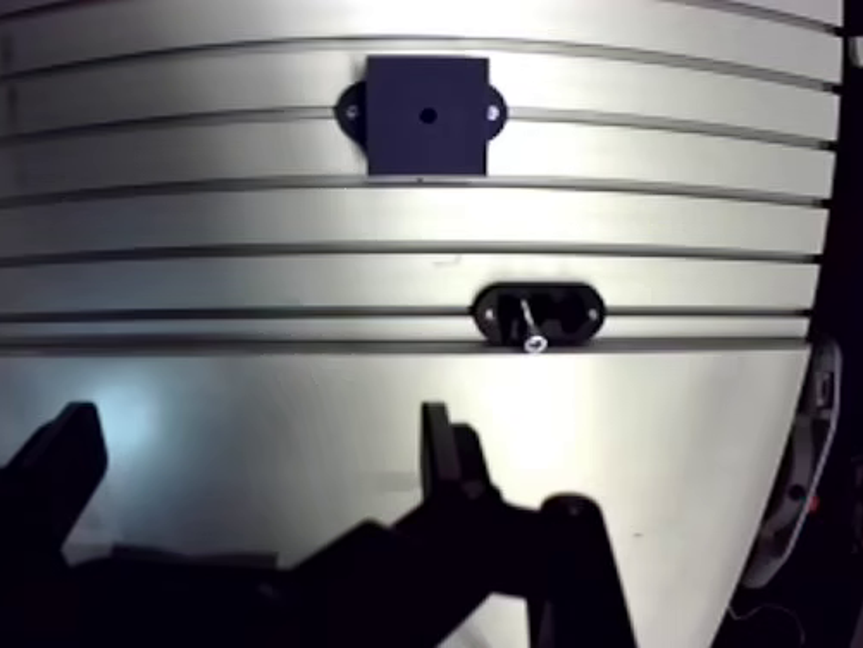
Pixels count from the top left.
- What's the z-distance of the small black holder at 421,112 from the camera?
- 0.379 metres.
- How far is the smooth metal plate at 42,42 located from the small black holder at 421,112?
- 0.298 metres.
